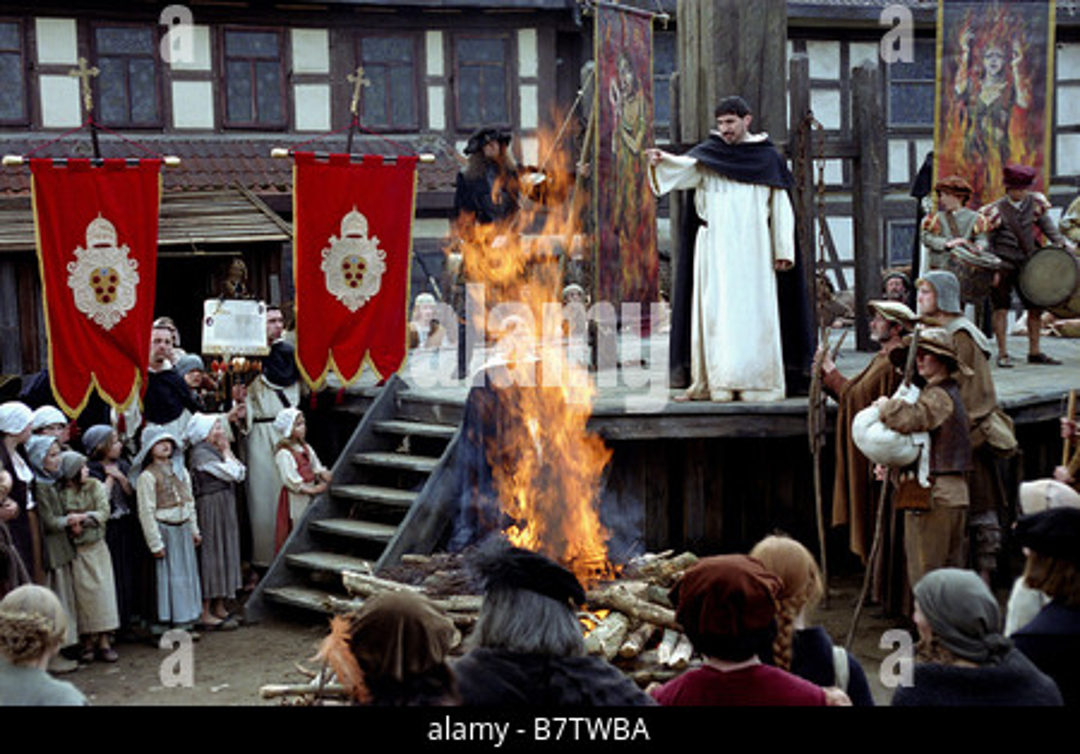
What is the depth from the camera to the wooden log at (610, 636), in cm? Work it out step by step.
Edges: (618, 612), (597, 654)
Physical span parallel to the image plane ≈ 25.9 cm
Span in pixels = √((618 − 597)² + (654 − 612)²) = 47 px
Focal length ≈ 1350 px
Distance = focal length × physical span ÷ span in pixels = 1350 × 25.9 ÷ 47 = 743.9 cm
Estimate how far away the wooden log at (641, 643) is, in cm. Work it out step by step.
Edges: (649, 624), (624, 658)
Physical span parallel to the image plane ≈ 24.0 cm
Span in pixels = √((649 − 624)² + (658 − 624)²) = 42 px
Distance = focal length × physical span ÷ span in pixels = 1350 × 24.0 ÷ 42 = 771.4 cm
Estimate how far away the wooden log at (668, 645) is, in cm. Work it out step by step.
Edges: (672, 630), (661, 664)
Physical span parallel to the image plane ≈ 20.2 cm
Span in pixels = √((672 − 661)² + (664 − 630)²) = 36 px
Distance = focal length × physical span ÷ span in pixels = 1350 × 20.2 ÷ 36 = 757.5 cm
